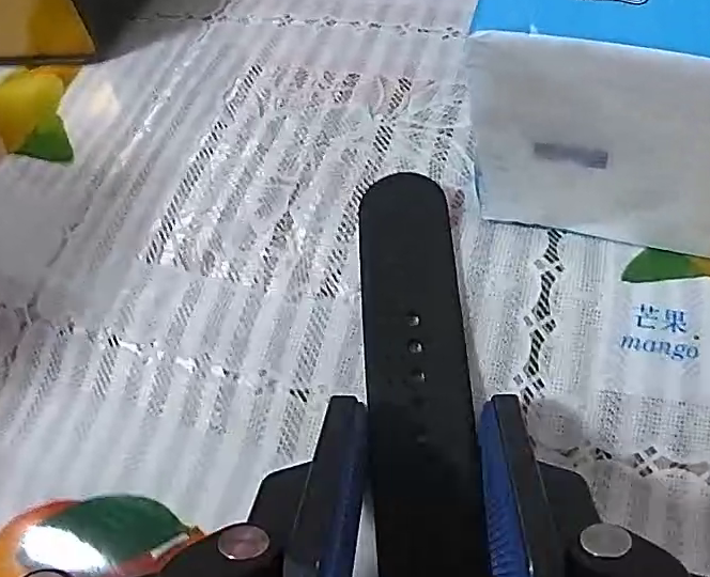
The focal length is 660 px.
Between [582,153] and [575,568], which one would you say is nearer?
[575,568]

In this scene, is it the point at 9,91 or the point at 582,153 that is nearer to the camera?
the point at 582,153

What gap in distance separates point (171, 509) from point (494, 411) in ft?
0.223

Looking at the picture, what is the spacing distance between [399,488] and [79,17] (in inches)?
7.07

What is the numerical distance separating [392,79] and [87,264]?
0.099 metres

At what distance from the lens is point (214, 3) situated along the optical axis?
0.219m

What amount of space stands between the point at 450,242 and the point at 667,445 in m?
0.064

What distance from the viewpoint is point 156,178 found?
0.175 metres

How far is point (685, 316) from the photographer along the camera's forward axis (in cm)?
12.8

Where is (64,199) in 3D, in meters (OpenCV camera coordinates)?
(-0.085, -0.025, 0.178)

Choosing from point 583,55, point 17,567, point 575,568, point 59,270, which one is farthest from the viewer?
point 59,270

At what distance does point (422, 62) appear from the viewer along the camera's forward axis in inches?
7.25

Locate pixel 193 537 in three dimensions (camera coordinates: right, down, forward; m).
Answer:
(-0.033, 0.050, 0.123)

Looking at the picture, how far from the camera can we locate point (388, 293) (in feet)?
0.459

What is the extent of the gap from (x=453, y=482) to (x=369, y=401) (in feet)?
0.076

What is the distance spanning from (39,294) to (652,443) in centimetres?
15.1

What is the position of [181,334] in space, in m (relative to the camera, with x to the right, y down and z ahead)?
(-0.040, 0.011, 0.147)

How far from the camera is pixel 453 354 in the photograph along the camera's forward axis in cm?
13.0

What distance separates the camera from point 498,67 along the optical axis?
0.109m

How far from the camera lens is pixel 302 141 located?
17.3cm

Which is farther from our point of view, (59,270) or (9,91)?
(9,91)

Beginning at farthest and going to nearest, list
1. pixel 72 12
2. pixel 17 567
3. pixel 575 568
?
1. pixel 72 12
2. pixel 17 567
3. pixel 575 568

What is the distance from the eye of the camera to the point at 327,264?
0.151 m
